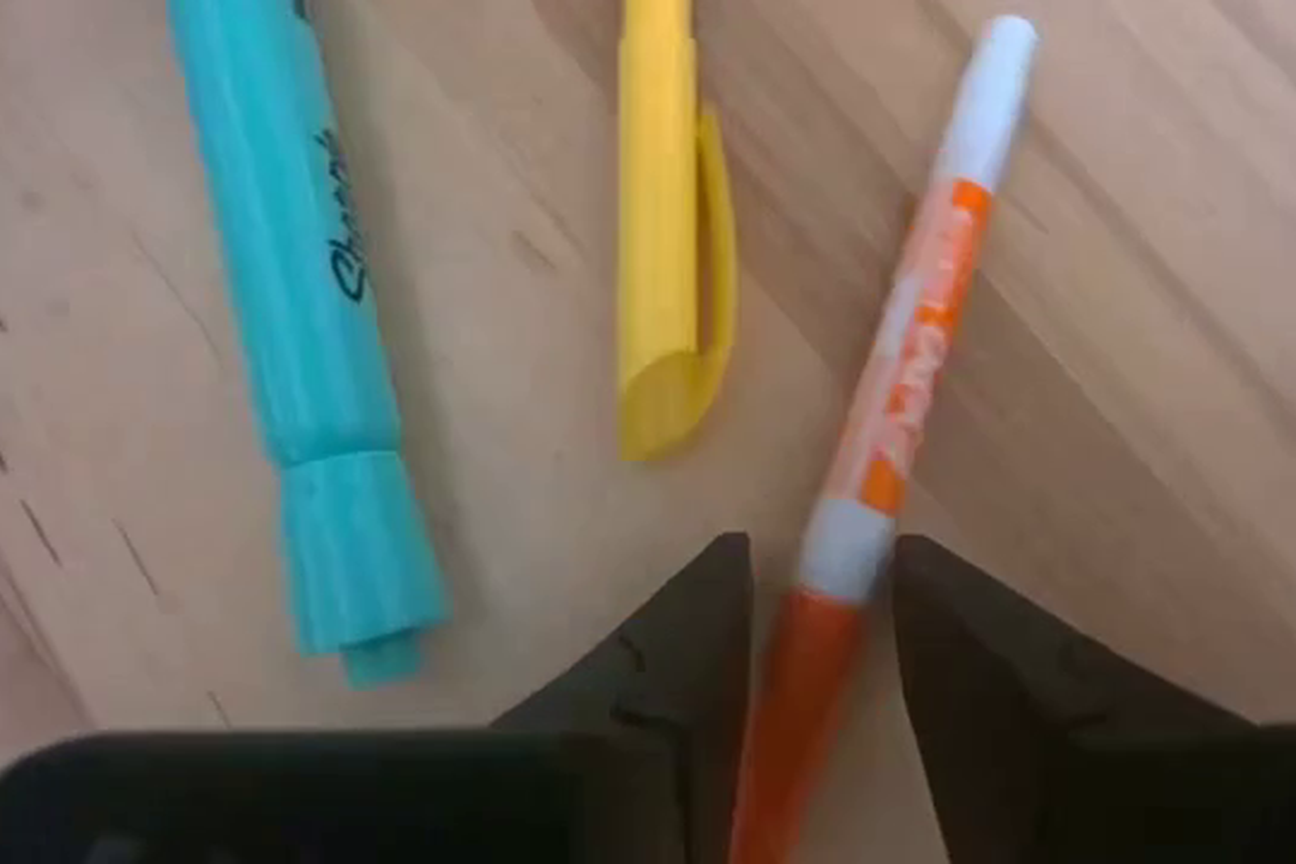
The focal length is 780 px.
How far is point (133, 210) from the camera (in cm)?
11.4
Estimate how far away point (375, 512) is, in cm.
9.7
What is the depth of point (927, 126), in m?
0.119
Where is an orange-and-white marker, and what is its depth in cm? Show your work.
Position in the image: (886, 433)
Edge pixels: (842, 430), (916, 453)
Apparent span = √((916 − 842)² + (453 − 430)²) = 77 px
Real span ≈ 1.1 cm
Depth = focal length × real span / apparent span = 780 × 1.1 / 77 = 11.1 cm
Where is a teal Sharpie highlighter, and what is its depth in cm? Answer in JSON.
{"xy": [301, 313], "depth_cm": 9.9}
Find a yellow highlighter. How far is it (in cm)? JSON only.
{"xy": [670, 229], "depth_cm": 10.6}
